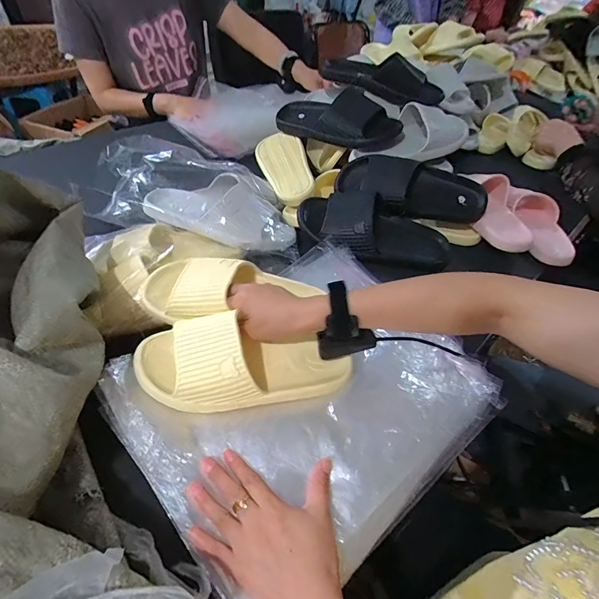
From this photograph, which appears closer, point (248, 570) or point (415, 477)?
point (248, 570)

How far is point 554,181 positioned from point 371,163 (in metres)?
0.55

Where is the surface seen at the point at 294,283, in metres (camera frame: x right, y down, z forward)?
(-0.007, -0.023, 0.518)

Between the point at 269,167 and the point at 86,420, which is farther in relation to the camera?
the point at 269,167

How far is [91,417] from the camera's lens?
0.39 metres

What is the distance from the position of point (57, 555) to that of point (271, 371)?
24.1cm

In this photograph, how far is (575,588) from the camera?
213 mm

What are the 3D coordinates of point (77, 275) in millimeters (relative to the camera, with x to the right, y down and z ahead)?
(-258, -28, 419)

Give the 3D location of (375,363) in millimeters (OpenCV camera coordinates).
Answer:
(96, 82, 457)

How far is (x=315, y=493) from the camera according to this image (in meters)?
0.36

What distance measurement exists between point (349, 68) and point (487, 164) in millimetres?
465

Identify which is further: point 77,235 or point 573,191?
point 573,191

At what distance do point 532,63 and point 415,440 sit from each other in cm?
212.1

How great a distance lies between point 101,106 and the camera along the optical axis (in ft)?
3.62

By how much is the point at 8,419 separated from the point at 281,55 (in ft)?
3.81

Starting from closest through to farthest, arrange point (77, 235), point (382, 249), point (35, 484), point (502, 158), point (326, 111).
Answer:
point (35, 484) < point (77, 235) < point (382, 249) < point (326, 111) < point (502, 158)

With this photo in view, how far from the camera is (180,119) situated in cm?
100.2

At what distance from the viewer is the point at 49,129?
1.93 metres

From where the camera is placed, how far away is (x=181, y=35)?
109.5 centimetres

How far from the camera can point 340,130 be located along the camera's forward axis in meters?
0.76

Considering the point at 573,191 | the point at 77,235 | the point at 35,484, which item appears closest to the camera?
the point at 35,484

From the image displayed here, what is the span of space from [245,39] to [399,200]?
874 millimetres

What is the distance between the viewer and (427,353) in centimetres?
49.2
